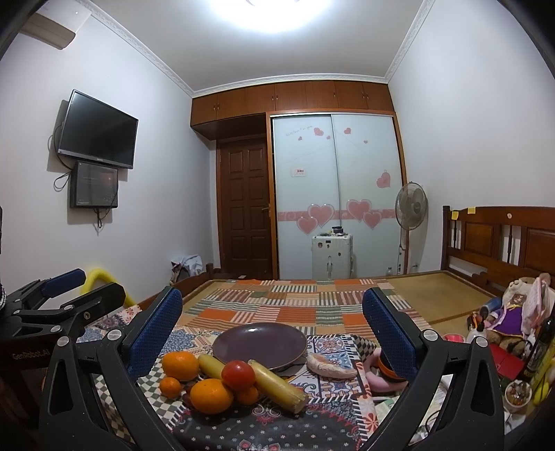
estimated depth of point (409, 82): 1437 mm
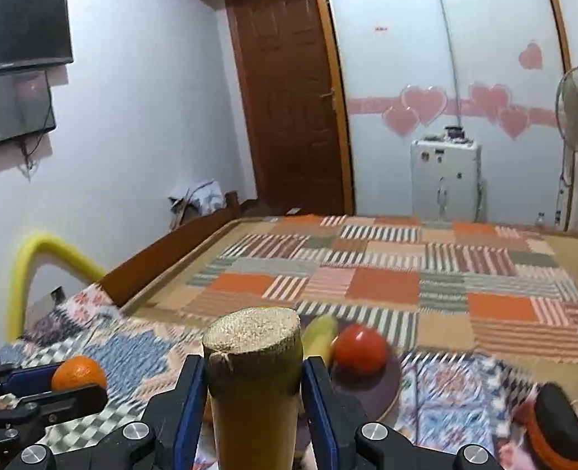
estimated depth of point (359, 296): 819 mm
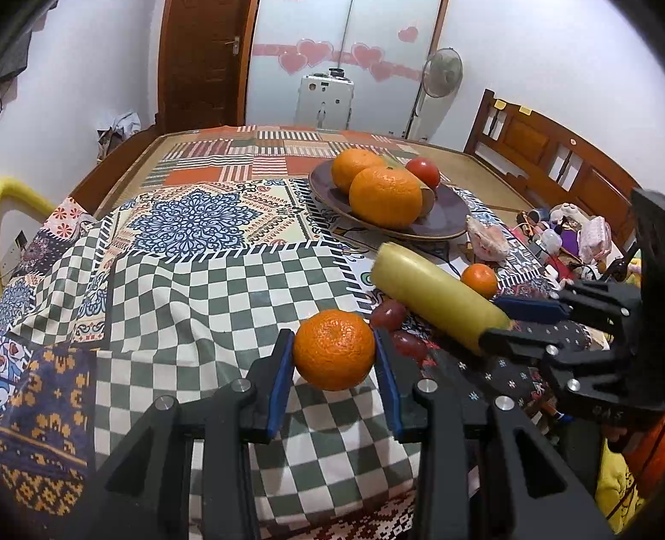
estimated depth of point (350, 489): 95 mm
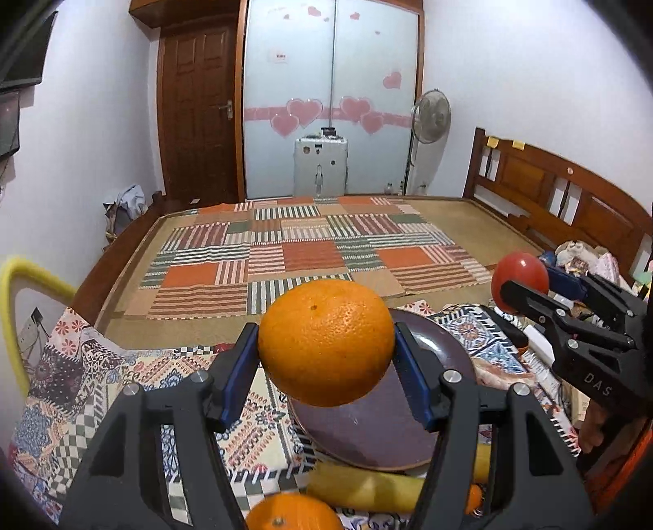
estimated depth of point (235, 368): 82 mm
